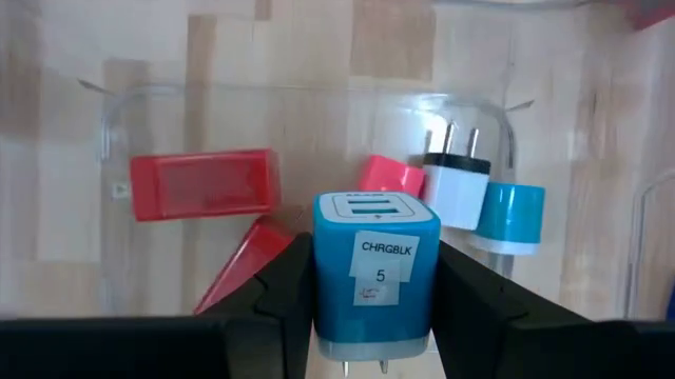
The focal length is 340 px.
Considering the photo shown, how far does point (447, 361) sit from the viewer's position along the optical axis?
83mm

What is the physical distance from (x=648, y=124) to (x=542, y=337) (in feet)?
0.728

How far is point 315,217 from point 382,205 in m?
0.019

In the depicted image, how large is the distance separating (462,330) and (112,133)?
0.195 m

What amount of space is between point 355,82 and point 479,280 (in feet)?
0.465

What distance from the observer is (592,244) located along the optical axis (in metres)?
0.203

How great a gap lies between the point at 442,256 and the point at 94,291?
19.5 centimetres

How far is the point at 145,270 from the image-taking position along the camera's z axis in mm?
190

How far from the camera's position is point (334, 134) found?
190mm

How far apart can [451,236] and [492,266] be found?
0.031 metres

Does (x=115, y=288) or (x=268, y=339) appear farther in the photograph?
(x=115, y=288)

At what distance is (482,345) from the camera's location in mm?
67

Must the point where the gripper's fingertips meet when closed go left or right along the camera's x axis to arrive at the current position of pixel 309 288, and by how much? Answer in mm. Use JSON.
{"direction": "left", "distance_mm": 17}

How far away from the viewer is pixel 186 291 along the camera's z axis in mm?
192

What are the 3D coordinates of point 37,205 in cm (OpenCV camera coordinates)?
(-16.3, 0.8, 18.4)

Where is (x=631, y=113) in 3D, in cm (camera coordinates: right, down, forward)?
(17.2, -4.6, 19.8)

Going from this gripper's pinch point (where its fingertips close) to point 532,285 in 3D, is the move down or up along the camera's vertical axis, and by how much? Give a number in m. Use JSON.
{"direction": "down", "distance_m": 0.038}

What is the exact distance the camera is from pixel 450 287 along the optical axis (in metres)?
0.080

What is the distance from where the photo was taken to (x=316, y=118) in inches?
7.45

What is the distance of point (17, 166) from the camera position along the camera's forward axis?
182mm

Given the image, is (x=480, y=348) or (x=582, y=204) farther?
(x=582, y=204)

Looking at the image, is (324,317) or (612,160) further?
(612,160)

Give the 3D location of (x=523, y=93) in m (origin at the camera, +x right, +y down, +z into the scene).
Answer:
(0.107, -0.056, 0.194)

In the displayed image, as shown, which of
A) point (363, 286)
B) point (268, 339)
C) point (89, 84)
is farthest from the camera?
point (89, 84)

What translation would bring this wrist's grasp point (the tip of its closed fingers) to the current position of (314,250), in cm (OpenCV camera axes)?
(-1.6, -0.4, -2.3)

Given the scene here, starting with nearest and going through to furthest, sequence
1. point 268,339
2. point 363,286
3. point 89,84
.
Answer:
1. point 268,339
2. point 363,286
3. point 89,84

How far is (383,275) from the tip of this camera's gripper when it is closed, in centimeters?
2.6
